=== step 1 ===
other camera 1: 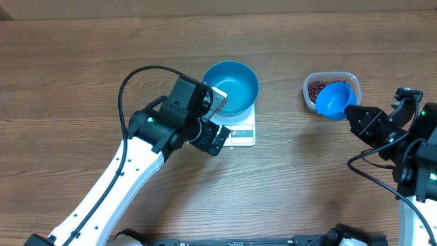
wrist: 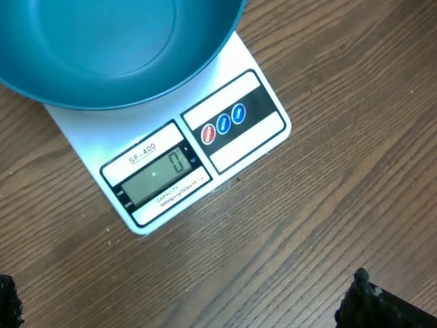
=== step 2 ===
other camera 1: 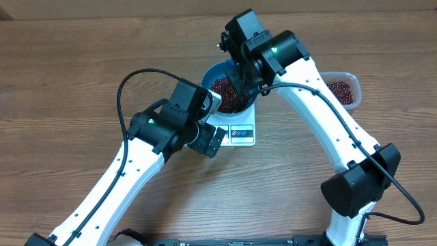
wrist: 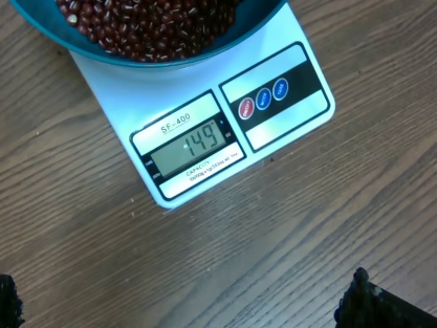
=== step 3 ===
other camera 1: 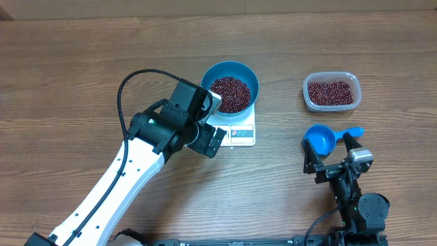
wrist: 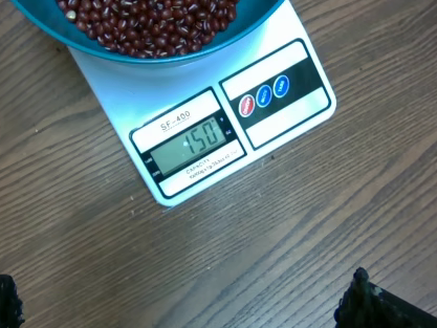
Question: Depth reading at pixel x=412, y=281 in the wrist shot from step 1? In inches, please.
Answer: 12.0

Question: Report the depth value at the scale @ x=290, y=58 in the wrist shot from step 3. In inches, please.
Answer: 9.8

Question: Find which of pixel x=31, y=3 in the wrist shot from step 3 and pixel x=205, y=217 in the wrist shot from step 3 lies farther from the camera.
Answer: pixel x=205, y=217 in the wrist shot from step 3

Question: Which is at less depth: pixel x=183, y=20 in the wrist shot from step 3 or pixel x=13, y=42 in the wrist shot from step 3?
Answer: pixel x=183, y=20 in the wrist shot from step 3

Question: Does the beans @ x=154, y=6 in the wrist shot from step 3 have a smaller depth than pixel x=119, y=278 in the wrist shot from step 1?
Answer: Yes

